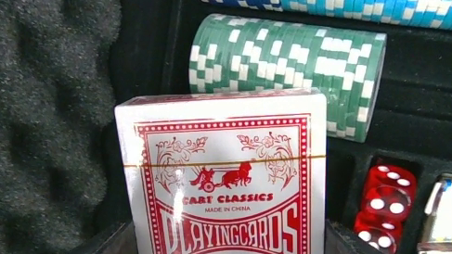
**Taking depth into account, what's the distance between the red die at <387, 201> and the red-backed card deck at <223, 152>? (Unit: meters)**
0.071 metres

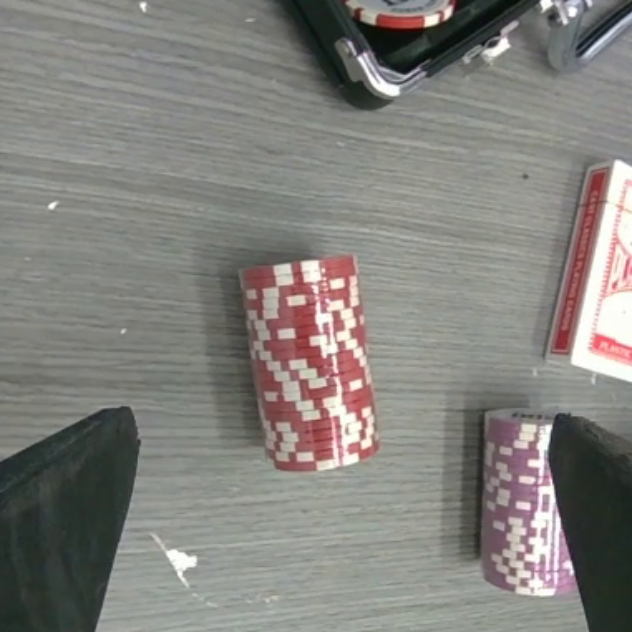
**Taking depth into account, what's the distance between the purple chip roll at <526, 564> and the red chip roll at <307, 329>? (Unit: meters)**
0.130 metres

